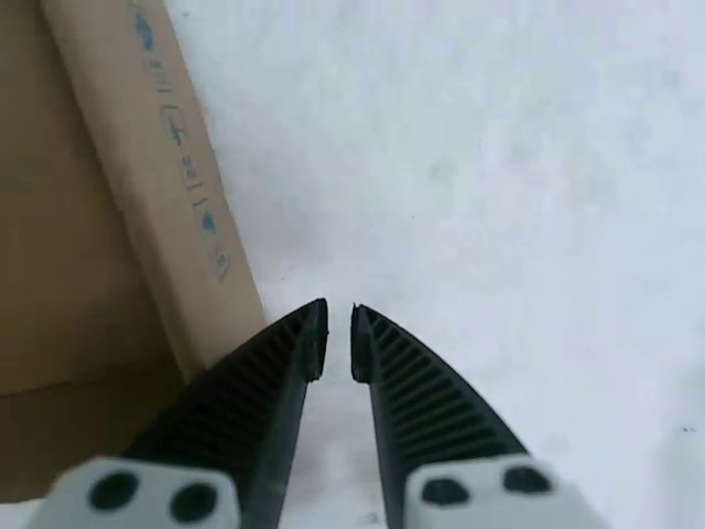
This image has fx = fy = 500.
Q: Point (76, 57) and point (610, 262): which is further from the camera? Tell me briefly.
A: It would be point (610, 262).
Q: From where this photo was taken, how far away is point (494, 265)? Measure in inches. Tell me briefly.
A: That's 6.0 inches.
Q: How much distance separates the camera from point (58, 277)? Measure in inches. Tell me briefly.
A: Depth: 6.0 inches.
